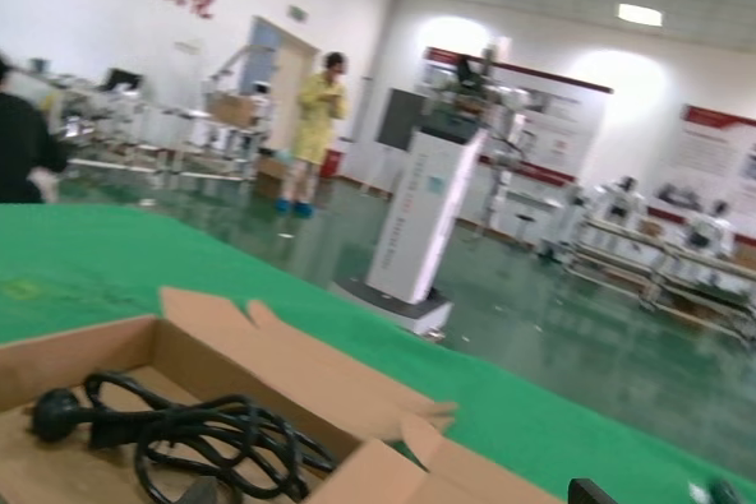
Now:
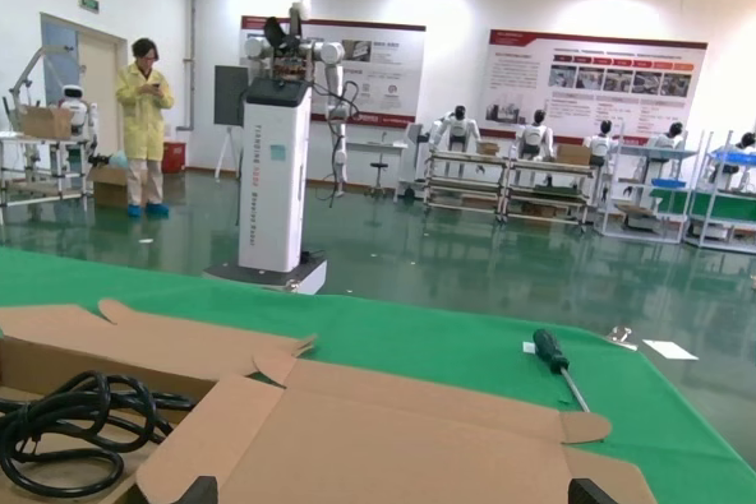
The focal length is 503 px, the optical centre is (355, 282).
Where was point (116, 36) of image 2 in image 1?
[312, 46]
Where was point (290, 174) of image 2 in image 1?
[441, 208]
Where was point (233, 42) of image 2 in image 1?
[413, 70]
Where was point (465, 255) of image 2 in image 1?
[593, 334]
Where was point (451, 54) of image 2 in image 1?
[635, 122]
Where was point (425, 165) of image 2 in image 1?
[575, 229]
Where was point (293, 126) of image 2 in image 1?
[456, 163]
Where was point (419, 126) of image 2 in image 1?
[578, 188]
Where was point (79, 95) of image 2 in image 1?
[266, 91]
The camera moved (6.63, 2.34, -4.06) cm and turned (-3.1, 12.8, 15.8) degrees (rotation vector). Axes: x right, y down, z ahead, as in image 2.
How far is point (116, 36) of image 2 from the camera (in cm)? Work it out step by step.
Match in image 1: (312, 46)
Lens distortion: small
With the camera's turn undone = (312, 46) rotated by (3.1, -12.8, -15.8) degrees = (119, 35)
Parallax in x = 119 − 116 = 3 px, too small to triangulate
Depth by eye ≈ 580.1 cm
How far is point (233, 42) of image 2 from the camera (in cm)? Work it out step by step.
Match in image 1: (413, 70)
Lens distortion: small
With the camera's turn undone = (413, 70) rotated by (3.1, -12.8, -15.8) degrees = (235, 42)
Parallax in x = 235 − 233 = 2 px, too small to triangulate
Depth by eye ≈ 650.1 cm
